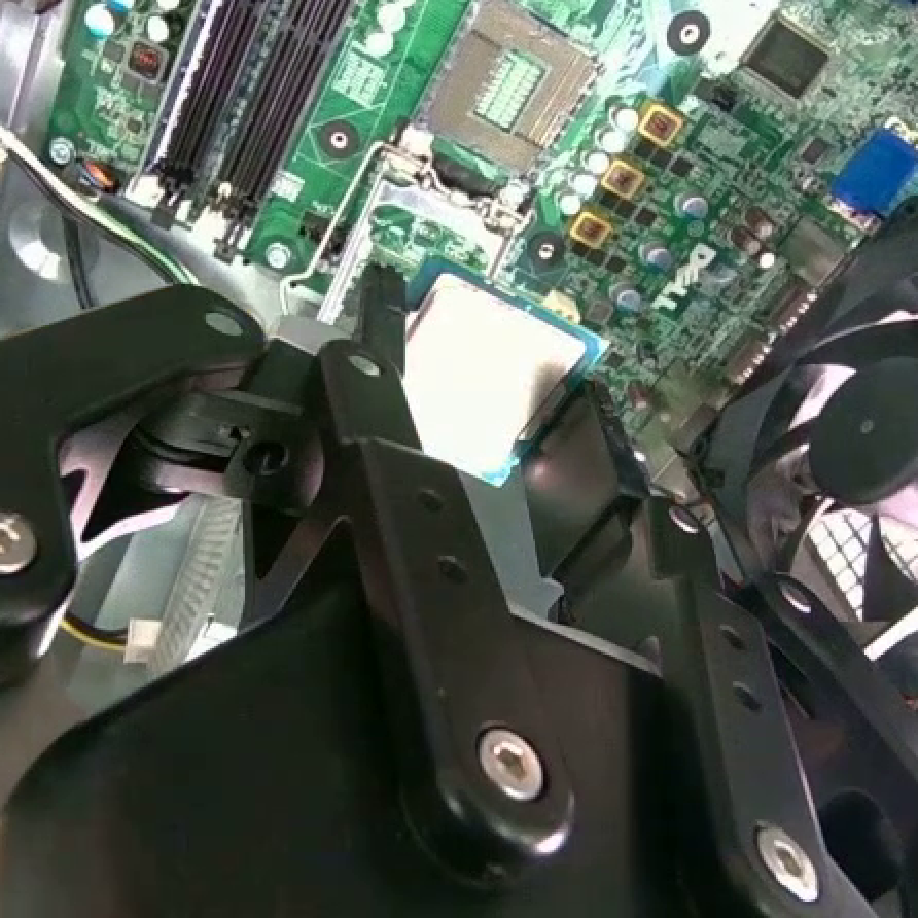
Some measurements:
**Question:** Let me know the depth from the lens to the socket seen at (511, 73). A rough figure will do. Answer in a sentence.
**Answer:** In this image, the depth of the socket seen at (511, 73) is roughly 24 cm.

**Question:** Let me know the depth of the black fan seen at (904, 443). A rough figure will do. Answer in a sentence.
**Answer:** In this image, the depth of the black fan seen at (904, 443) is roughly 18 cm.

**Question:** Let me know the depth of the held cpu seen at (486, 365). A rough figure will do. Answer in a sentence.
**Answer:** In this image, the depth of the held cpu seen at (486, 365) is roughly 15 cm.

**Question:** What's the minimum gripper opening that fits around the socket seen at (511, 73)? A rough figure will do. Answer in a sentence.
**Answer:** To grasp the socket seen at (511, 73), the gripper must open about 4 cm.

